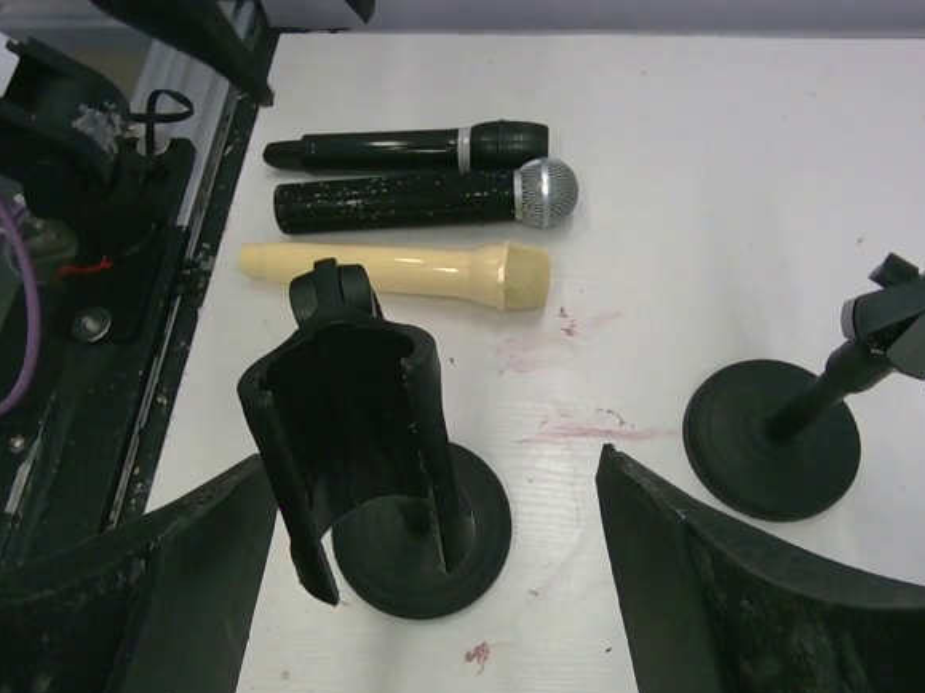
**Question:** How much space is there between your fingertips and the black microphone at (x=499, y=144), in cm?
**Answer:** 39.7

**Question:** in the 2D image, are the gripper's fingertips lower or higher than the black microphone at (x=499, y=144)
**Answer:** lower

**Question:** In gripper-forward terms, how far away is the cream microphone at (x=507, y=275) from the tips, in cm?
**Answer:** 25.4

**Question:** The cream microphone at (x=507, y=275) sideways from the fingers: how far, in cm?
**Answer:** right 3.8

